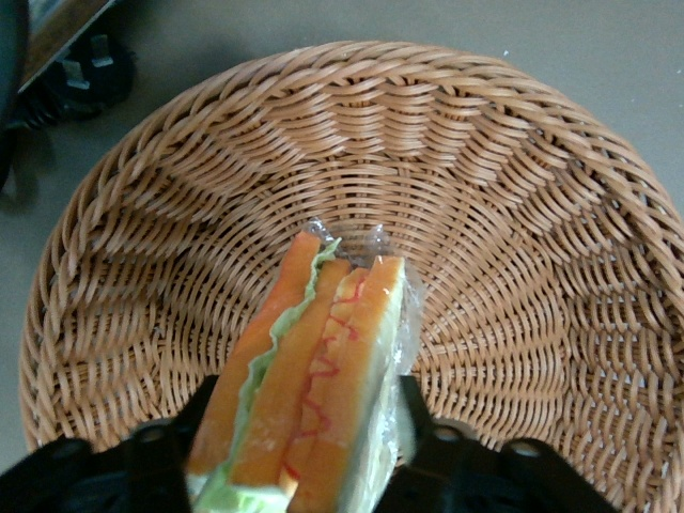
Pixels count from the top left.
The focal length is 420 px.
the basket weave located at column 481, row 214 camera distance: 20.3 centimeters
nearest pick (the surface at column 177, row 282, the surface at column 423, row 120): The surface at column 423, row 120
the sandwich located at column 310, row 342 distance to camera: 13.0 centimeters
